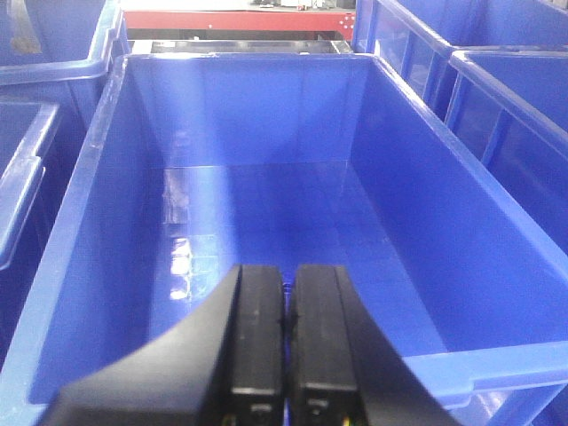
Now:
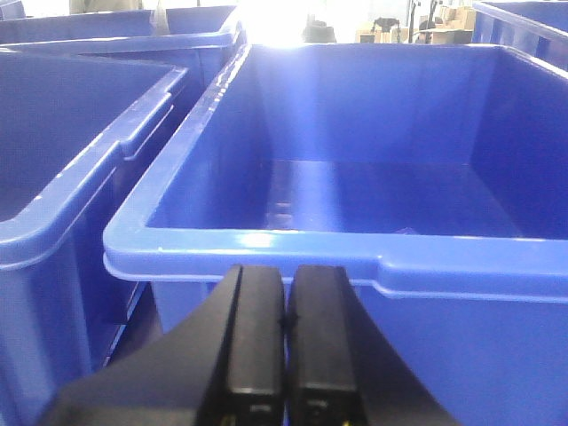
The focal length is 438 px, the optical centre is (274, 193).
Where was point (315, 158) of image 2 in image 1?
[208, 163]
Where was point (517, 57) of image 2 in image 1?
[384, 72]
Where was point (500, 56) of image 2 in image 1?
[371, 67]
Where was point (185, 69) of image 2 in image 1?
[54, 108]
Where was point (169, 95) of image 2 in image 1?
[39, 159]
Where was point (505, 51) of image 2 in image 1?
[375, 63]
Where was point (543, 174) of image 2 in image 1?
[404, 191]
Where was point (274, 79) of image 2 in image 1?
[157, 91]
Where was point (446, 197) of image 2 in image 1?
[329, 201]
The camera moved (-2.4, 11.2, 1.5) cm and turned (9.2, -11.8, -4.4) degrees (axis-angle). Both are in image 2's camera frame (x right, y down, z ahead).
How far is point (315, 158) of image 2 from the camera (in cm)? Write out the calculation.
Same point in image 1: (208, 163)
Lens distortion: small
Without the rotation = (208, 163) rotated by (-9.2, 11.8, 4.4) degrees = (299, 232)
Parallax in y = 232 - 158 = 74 px
Pixels from centre = 232 - 193 = 39 px
Depth = (focal length * move down - pixels from centre * move ahead) / parallax = (438 * 11.2 - 39 * 1.5) / 74 = (4905.6 - 58.5) / 74 = 4847.1 / 74 = 65.5 cm
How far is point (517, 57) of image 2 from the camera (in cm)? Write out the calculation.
Same point in image 1: (384, 72)
Lens distortion: small
Without the rotation = (384, 72) rotated by (-9.2, 11.8, 4.4) degrees = (489, 151)
Parallax in y = 151 - 57 = 94 px
Pixels from centre = 151 - 193 = -42 px
Depth = (focal length * move down - pixels from centre * move ahead) / parallax = (438 * 11.2 - (-42) * 1.5) / 94 = (4905.6 - (-63)) / 94 = 4968.6 / 94 = 52.9 cm
